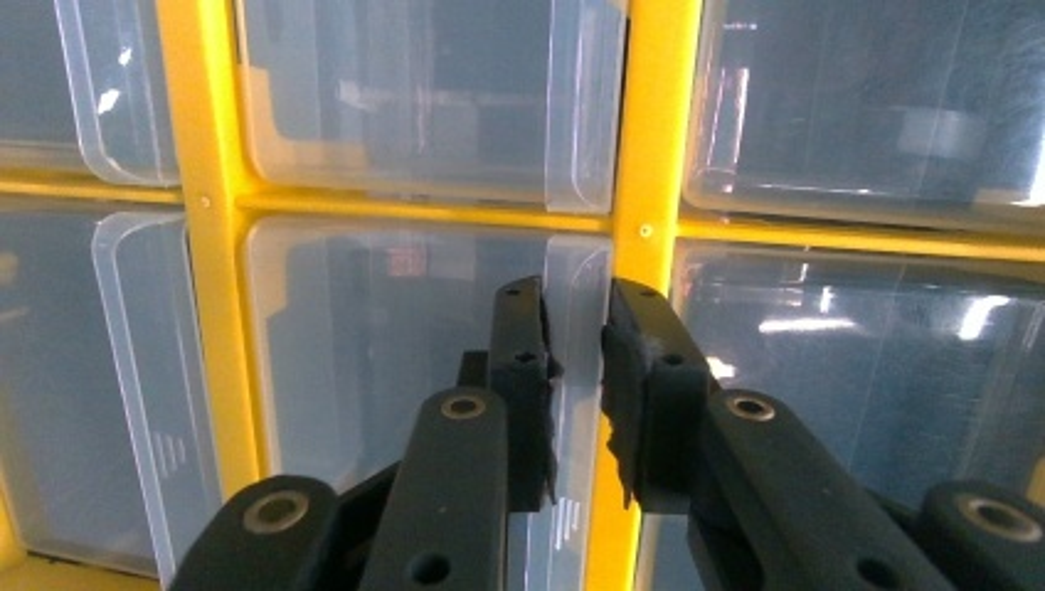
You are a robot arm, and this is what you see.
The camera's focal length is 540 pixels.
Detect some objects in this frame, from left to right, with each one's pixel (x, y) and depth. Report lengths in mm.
- clear plastic container: [82, 82]; 107 mm
- clear plastic container: [107, 459]; 150 mm
- yellow metal rack: [220, 195]; 116 mm
- clear plastic container: [356, 326]; 125 mm
- clear plastic container: [484, 99]; 105 mm

